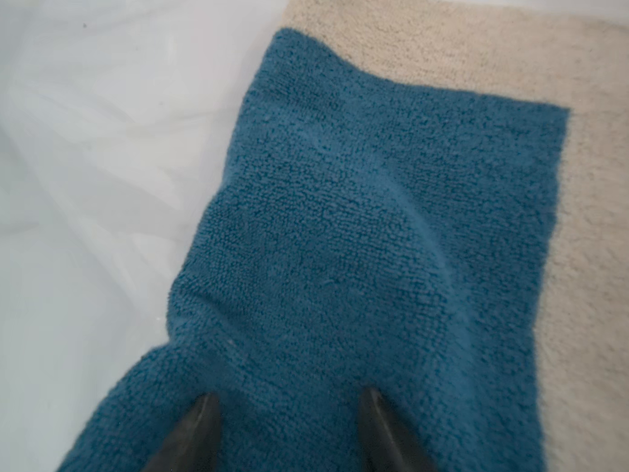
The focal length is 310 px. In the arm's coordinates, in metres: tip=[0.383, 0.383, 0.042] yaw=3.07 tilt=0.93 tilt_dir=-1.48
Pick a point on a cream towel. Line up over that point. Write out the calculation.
Cream towel: pixel (619, 199)
Going straight down, the gripper lands at: (293, 410)
Offset right in the image ≈ 0.114 m
Offset up in the image ≈ 0.061 m
Image right, in the arm's axes = (cos(yaw), sin(yaw)) = (cos(3.07), sin(3.07)) = (-0.997, 0.072)
Image up, in the arm's axes = (-sin(yaw), cos(yaw)) = (-0.072, -0.997)
Move = offset right × image right + offset up × image up = 0.114 × (-0.997, 0.072) + 0.061 × (-0.072, -0.997) = (-0.118, -0.053) m
New position = tip + move = (0.383, 0.383) + (-0.118, -0.053) = (0.265, 0.330) m
Length of the move = √((-0.118)² + (-0.053)²) = 0.129 m
Lined up to begin with (within 0.02 m)? 0.129 ≥ 0.02, so no
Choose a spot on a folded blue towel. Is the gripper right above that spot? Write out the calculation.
Folded blue towel: pixel (360, 245)
Going straight down, the gripper lands at: (293, 410)
Offset right in the image ≈ 0.025 m
Offset up in the image ≈ 0.049 m
Image right, in the arm's axes = (cos(yaw), sin(yaw)) = (cos(3.07), sin(3.07)) = (-0.997, 0.072)
Image up, in the arm's axes = (-sin(yaw), cos(yaw)) = (-0.072, -0.997)
Move = offset right × image right + offset up × image up = 0.025 × (-0.997, 0.072) + 0.049 × (-0.072, -0.997) = (-0.028, -0.047) m
New position = tip + move = (0.383, 0.383) + (-0.028, -0.047) = (0.355, 0.336) m
Length of the move = √((-0.028)² + (-0.047)²) = 0.055 m
Lined up (within 0.02 m)? 0.055 ≥ 0.02, so no
